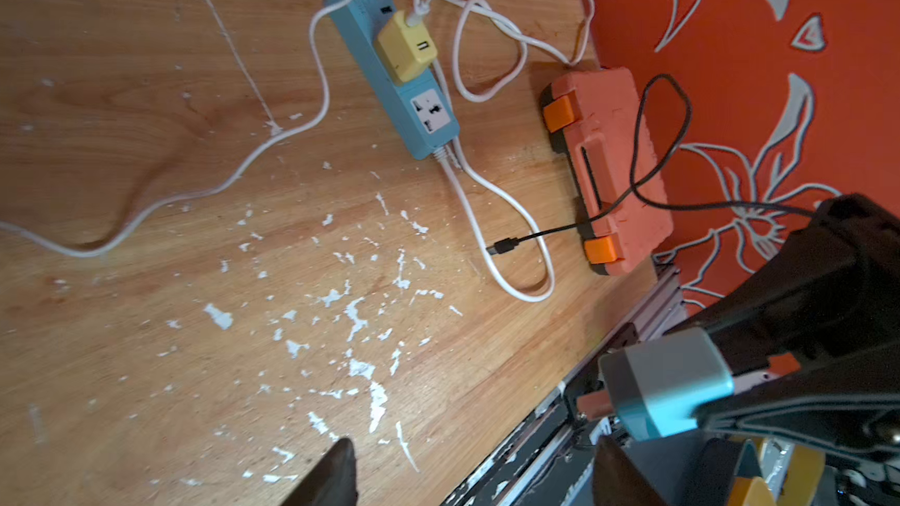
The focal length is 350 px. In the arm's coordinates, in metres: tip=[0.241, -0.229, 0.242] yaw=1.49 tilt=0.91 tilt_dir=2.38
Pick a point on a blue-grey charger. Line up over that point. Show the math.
Blue-grey charger: at (663, 386)
Spot straight below the gripper: (287, 373)
Gap right in the picture ≈ 0.088 m
Gap up in the picture ≈ 0.010 m, after correcting for the viewing angle (in raw pixels, the point is below the landing spot)
Picture right, in the arm's axes = (cos(yaw), sin(yaw)) = (cos(1.49), sin(1.49)) = (0.081, 0.997)
Picture up, in the arm's axes = (-sin(yaw), cos(yaw)) = (-0.997, 0.081)
Move = gap right * picture right + gap up * picture up = 0.088 * (0.081, 0.997) + 0.010 * (-0.997, 0.081) = (-0.003, 0.089) m
Target = tip + move = (0.241, -0.229) + (-0.003, 0.089) = (0.238, -0.140) m
Length of the move = sqrt((-0.003)^2 + 0.089^2) = 0.089 m
Lined up already (within 0.02 m)? 0.089 >= 0.02, so no
